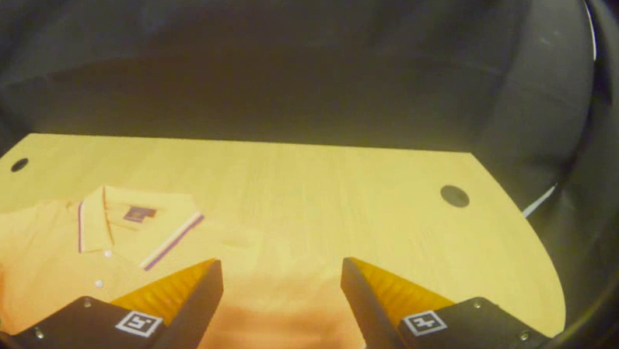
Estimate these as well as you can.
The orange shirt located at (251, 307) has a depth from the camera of 19 cm.
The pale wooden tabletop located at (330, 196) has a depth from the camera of 33 cm.
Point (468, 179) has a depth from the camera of 40 cm.
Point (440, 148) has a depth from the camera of 48 cm.
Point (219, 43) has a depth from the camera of 30 cm.
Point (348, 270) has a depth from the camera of 14 cm.
